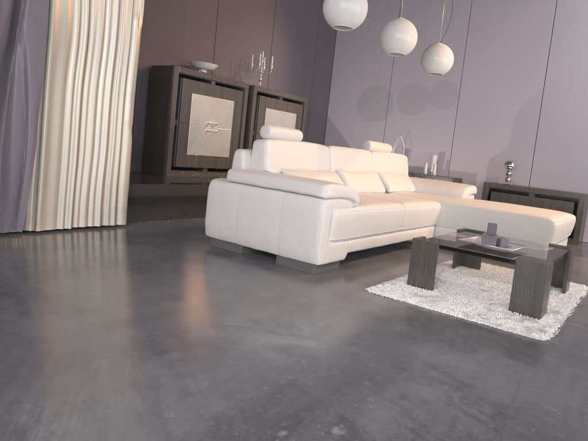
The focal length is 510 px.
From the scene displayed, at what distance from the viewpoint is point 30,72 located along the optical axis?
292cm

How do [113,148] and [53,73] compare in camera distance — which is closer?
[53,73]

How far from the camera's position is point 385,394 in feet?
5.06

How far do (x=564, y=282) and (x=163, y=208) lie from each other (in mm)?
2987

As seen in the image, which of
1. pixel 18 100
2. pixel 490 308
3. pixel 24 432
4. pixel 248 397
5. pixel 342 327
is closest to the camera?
pixel 24 432

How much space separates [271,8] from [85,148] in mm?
3820

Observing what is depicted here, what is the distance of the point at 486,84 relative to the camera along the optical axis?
6.42 meters

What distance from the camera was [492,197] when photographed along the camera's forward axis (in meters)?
5.98

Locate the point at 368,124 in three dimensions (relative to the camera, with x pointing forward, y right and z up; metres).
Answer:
(7.40, 1.09, 1.03)

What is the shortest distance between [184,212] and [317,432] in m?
3.32

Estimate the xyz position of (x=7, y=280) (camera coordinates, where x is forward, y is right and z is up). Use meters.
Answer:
(2.24, -1.26, -0.37)

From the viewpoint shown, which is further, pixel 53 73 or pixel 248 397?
pixel 53 73

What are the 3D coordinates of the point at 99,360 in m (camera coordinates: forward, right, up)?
(1.56, -0.60, -0.51)

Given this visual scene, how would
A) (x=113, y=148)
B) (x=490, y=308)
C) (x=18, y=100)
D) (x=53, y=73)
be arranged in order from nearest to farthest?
(x=490, y=308) < (x=18, y=100) < (x=53, y=73) < (x=113, y=148)

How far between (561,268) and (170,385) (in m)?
2.69

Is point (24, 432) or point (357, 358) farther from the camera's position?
point (357, 358)

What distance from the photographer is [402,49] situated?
13.4 ft

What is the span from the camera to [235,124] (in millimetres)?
5640

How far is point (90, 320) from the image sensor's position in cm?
188

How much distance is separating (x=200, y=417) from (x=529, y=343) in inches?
58.9

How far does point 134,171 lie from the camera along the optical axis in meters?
5.15

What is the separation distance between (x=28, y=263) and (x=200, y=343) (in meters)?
1.25

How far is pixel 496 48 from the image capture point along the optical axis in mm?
6339
